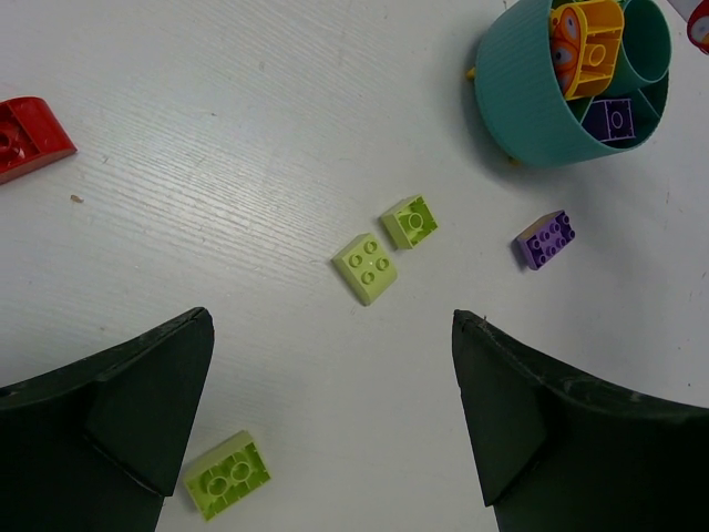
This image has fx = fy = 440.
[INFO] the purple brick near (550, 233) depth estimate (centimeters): 40.9
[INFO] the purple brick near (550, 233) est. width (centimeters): 3.4
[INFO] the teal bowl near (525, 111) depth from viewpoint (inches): 13.2
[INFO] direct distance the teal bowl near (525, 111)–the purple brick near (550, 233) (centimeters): 12.7
